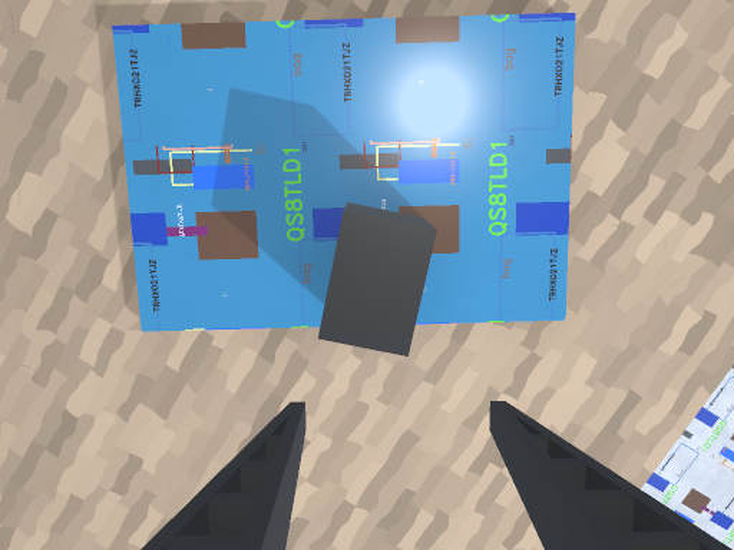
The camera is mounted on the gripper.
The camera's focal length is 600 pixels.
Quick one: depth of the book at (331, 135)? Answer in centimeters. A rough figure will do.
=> approximately 28cm
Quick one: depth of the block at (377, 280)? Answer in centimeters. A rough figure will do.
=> approximately 24cm
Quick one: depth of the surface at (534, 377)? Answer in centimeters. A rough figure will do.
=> approximately 32cm
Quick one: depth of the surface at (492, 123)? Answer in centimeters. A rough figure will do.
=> approximately 28cm
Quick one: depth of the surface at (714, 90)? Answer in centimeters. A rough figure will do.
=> approximately 29cm
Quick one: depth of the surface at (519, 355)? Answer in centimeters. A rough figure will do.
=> approximately 32cm
